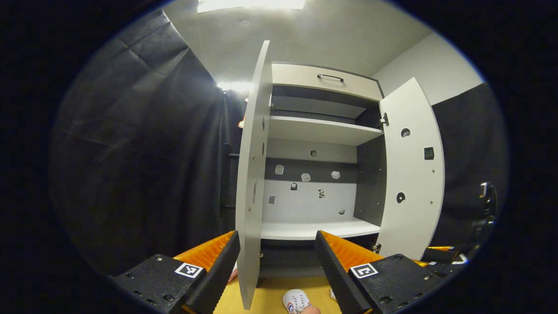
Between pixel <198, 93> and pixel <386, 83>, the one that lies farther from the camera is pixel <386, 83>.
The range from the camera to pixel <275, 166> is 0.751 m.
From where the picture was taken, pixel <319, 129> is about 0.620 m away.
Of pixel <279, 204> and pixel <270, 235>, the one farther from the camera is pixel <279, 204>.
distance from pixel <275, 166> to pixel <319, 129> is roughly 0.291 m
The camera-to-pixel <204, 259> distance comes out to 0.077 m.
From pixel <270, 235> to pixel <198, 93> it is 0.980 m.
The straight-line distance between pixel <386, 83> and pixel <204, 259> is 2.380 m.
